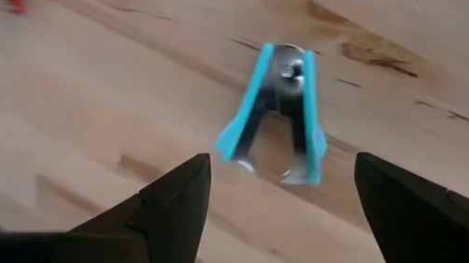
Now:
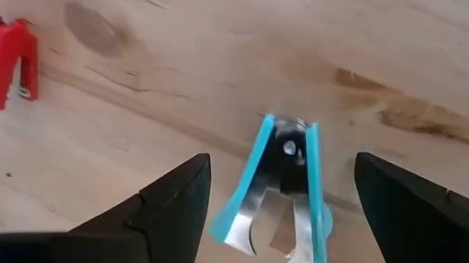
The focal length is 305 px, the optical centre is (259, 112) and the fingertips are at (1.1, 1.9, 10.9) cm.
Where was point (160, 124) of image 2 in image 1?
[146, 46]
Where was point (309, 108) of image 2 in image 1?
[281, 36]
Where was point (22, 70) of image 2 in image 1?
out of view
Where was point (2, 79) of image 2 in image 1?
out of view
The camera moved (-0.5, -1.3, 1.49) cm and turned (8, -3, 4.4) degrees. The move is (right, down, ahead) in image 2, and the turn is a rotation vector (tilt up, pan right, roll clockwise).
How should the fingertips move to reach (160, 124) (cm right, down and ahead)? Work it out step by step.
Same point in image 1: (146, 46)
Lens distortion: small
Corrected for the turn = (146, 46) rotated by (-8, 3, -4.4) degrees = (163, 98)
Disparity in y = 98 − 124 = -26 px
Pixels from centre = 98 − 112 = -14 px
Depth = (focal length × move down − pixels from centre × move ahead) / disparity = (305 × (-1.3) − (-14) × 1.49) / (-26) = (-396.5 − (-20.86)) / (-26) = -375.64 / (-26) = 14.4 cm
Right of the camera = (x − centre x) × depth / focal length = (160 − 259) × 14.4 / 305 = -4.7 cm
Down from the camera = (y − centre y) × depth / focal length = (124 − 112) × 14.4 / 305 = 0.6 cm
From the fingertips = (right, down, depth) − fingertips = (-4.7, 0.6, 14.4) − (1.1, 1.9, 10.9) = (-5.8, -1.3, 3.5) cm
Between the fingers? no
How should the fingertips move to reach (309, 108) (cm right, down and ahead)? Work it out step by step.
Same point in image 1: (281, 36)
Lens distortion: small
Corrected for the turn = (281, 36) rotated by (-8, 3, -4.4) degrees = (292, 78)
Disparity in y = 78 − 108 = -30 px
Pixels from centre = 78 − 112 = -34 px
Depth = (focal length × move down − pixels from centre × move ahead) / disparity = (305 × (-1.3) − (-34) × 1.49) / (-30) = (-396.5 − (-50.66)) / (-30) = -345.84 / (-30) = 11.5 cm
Right of the camera = (x − centre x) × depth / focal length = (309 − 259) × 11.5 / 305 = 1.9 cm
Down from the camera = (y − centre y) × depth / focal length = (108 − 112) × 11.5 / 305 = -0.2 cm
From the fingertips = (right, down, depth) − fingertips = (1.9, -0.2, 11.5) − (1.1, 1.9, 10.9) = (0.8, -2.1, 0.6) cm
Between the fingers? maybe
